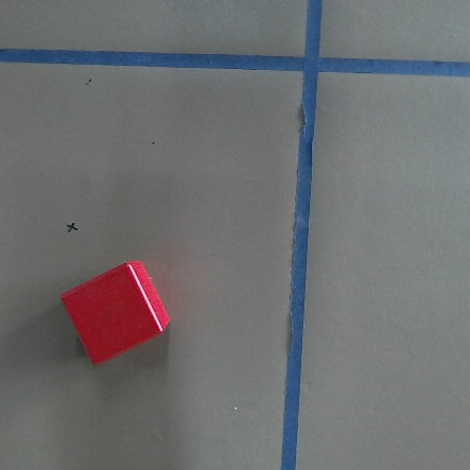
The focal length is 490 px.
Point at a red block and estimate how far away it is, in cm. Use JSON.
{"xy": [117, 310], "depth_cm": 30.4}
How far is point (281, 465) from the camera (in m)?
0.348
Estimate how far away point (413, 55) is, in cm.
34.1
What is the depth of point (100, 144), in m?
0.353
